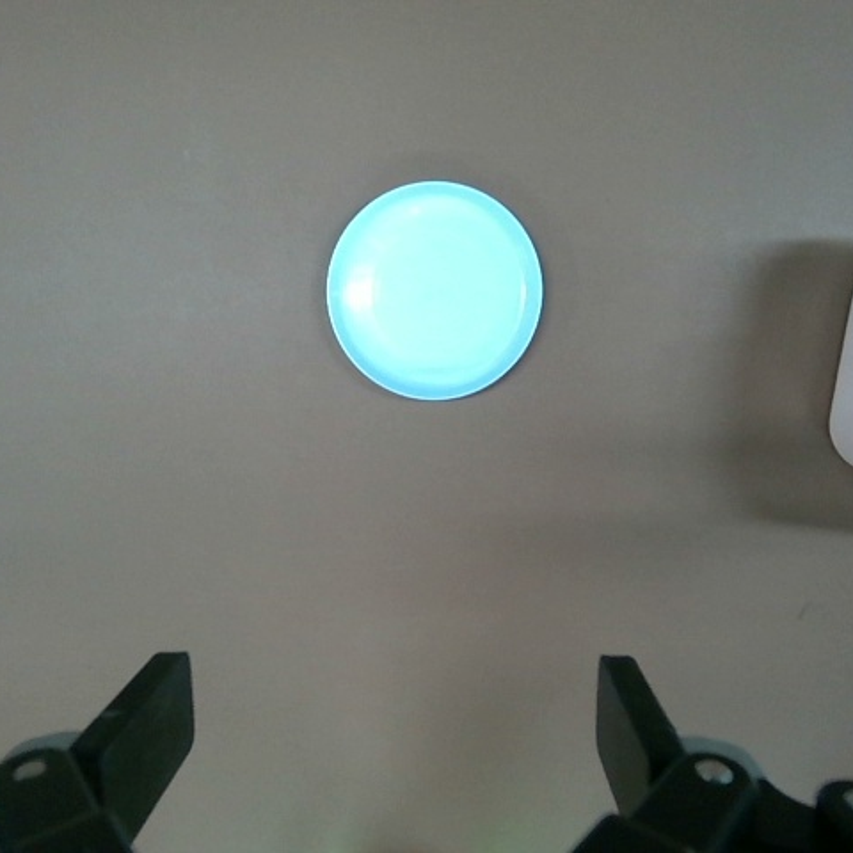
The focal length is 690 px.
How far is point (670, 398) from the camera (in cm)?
62.2
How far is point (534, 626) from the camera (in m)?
0.650
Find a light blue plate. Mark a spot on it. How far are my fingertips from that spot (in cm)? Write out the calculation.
Where the fingertips would meet: pixel (394, 694), depth ~ 16.4 cm
Light blue plate: pixel (434, 267), depth ~ 60.2 cm
Ahead = object depth - fingertip depth = 60.2 - 16.4 = 43.8 cm
Right of the fingertips ~ 0.8 cm
Down from the fingertips ~ -20.8 cm
Total distance = sqrt(ahead**2 + right**2 + down**2) = sqrt(43.8**2 + 0.8**2 + (-20.8)**2) = 48.5 cm
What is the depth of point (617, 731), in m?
0.136
